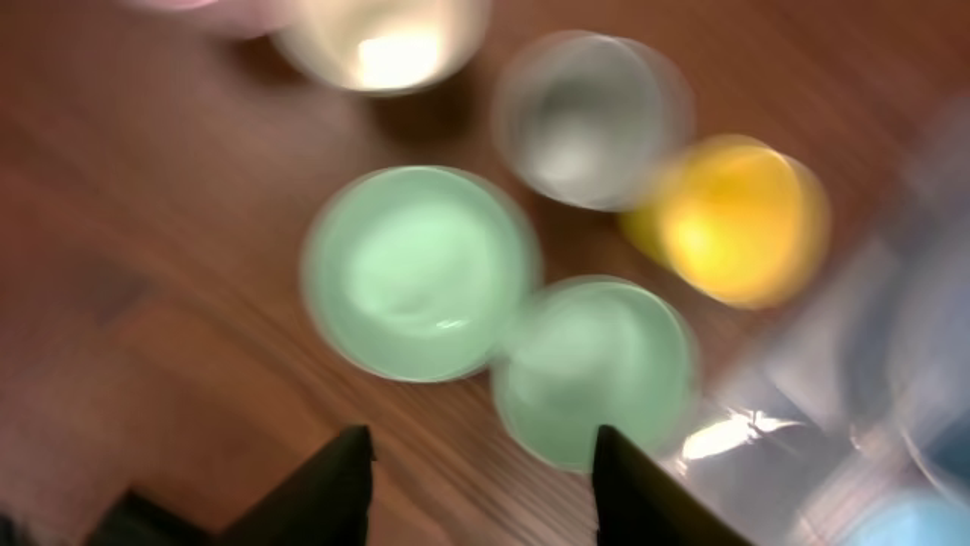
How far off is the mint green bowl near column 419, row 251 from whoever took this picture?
31cm
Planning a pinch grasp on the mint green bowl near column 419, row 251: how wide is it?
14cm
